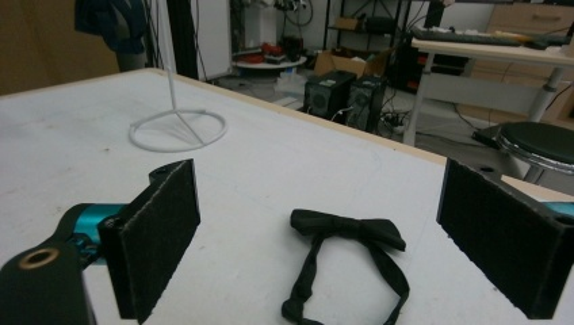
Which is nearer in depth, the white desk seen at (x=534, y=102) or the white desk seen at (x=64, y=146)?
The white desk seen at (x=64, y=146).
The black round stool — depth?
93.1 centimeters.
